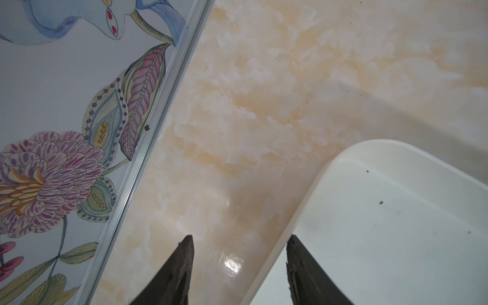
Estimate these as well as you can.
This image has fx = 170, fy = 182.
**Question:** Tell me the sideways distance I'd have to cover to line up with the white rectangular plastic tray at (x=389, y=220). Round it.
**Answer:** right by 10 cm

